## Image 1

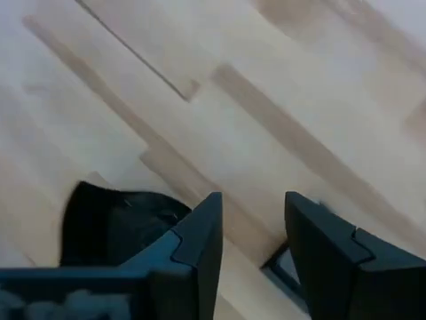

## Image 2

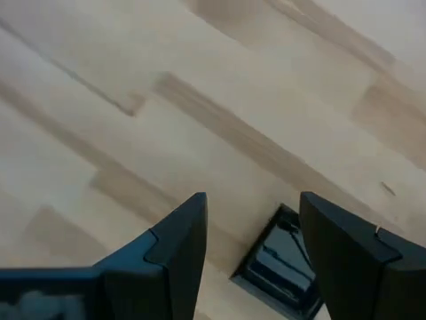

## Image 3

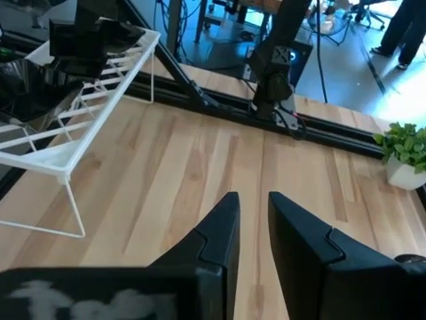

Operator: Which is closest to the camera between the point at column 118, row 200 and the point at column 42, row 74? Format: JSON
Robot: {"answer": "point at column 42, row 74"}
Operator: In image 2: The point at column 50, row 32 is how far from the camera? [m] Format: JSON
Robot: {"answer_m": 0.219}
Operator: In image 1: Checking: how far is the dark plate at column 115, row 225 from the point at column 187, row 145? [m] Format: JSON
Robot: {"answer_m": 0.082}
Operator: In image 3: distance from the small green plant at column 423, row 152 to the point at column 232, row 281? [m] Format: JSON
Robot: {"answer_m": 0.575}
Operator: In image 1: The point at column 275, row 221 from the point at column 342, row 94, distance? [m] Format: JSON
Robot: {"answer_m": 0.102}
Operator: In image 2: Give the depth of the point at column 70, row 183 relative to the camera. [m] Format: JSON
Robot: {"answer_m": 0.217}
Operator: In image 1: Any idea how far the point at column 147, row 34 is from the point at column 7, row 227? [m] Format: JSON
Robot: {"answer_m": 0.192}
